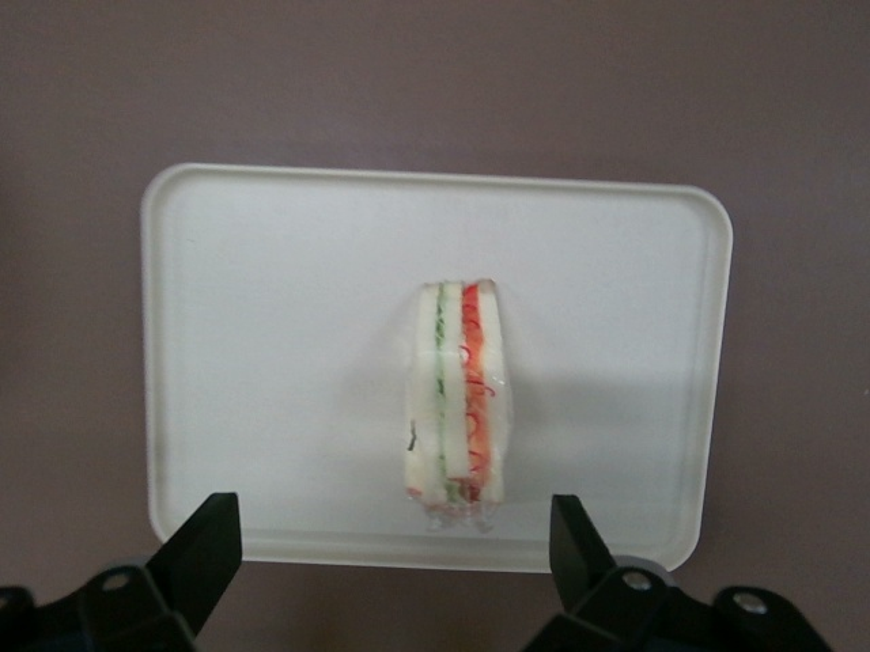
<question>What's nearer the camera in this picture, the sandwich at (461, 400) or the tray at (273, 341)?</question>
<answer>I'd say the sandwich.</answer>
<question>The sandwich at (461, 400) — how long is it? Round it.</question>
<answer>Maybe 14 centimetres.</answer>
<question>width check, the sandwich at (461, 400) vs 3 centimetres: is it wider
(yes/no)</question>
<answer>yes</answer>
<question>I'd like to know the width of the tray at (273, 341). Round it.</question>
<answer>roughly 27 centimetres</answer>
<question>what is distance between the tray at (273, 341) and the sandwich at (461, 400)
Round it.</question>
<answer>Around 14 centimetres, point to point.</answer>
